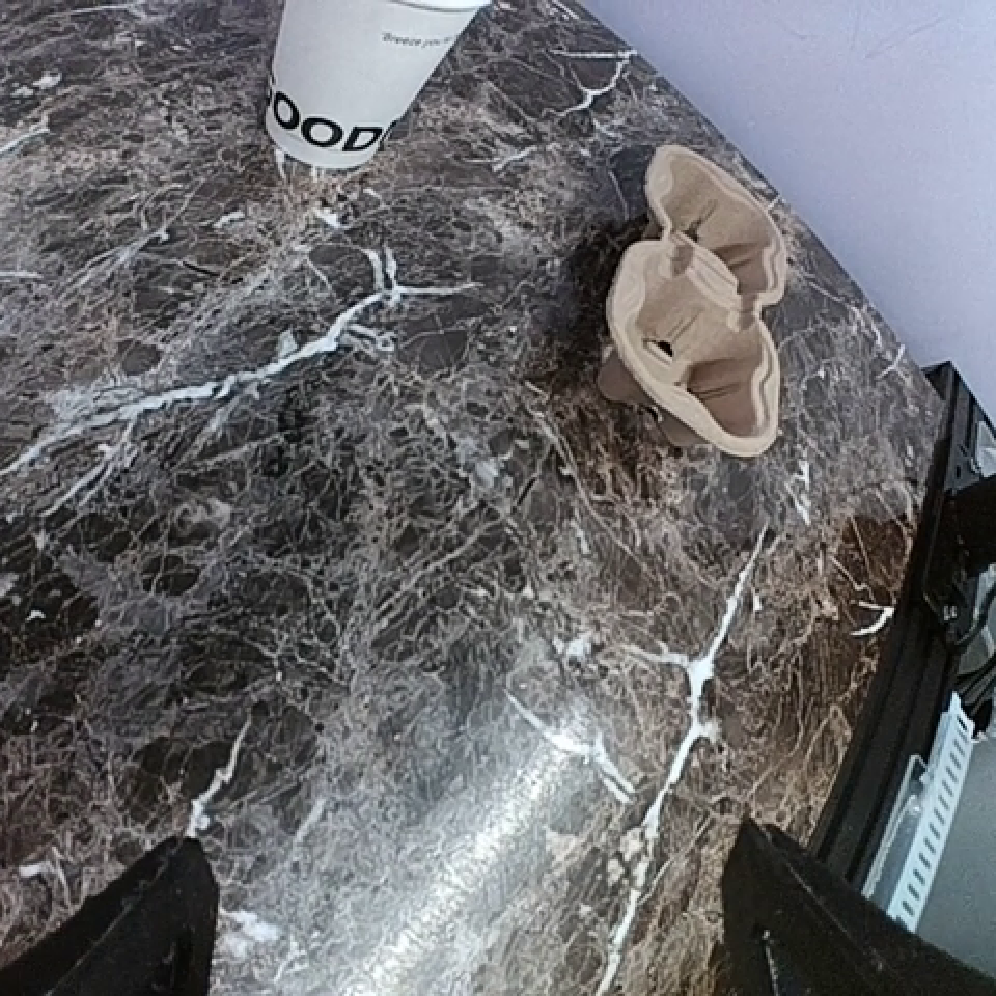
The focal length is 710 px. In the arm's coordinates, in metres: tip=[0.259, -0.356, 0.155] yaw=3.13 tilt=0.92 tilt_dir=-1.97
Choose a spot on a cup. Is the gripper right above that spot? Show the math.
Cup: pixel (355, 61)
Going straight down, the gripper lands at: (279, 828)
Offset right in the picture ≈ -0.013 m, ignoring height (the point only appears right of the landing spot because of the viewpoint)
Offset up in the picture ≈ 0.275 m
Picture right, in the arm's axes = (cos(yaw), sin(yaw)) = (cos(3.13), sin(3.13)) = (-1.000, 0.012)
Picture up, in the arm's axes = (-sin(yaw), cos(yaw)) = (-0.012, -1.000)
Move = offset right × picture right + offset up × picture up = -0.013 × (-1.000, 0.012) + 0.275 × (-0.012, -1.000) = (0.010, -0.275) m
Target = tip + move = (0.259, -0.356) + (0.010, -0.275) = (0.269, -0.631) m
Length of the move = √(0.010² + (-0.275)²) = 0.275 m
Lined up (within 0.02 m)? 0.275 ≥ 0.02, so no
